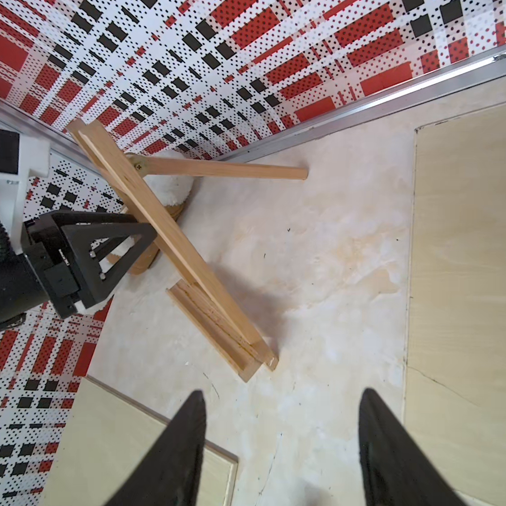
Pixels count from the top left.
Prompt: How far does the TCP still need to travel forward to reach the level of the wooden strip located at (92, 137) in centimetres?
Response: 15.6 cm.

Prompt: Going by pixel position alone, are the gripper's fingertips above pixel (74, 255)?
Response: No.

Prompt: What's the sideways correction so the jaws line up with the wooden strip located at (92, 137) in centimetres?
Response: Left: 13.2 cm.

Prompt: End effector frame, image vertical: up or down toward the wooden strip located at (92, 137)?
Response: Up.

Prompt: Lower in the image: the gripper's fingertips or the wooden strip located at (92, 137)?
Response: The gripper's fingertips.

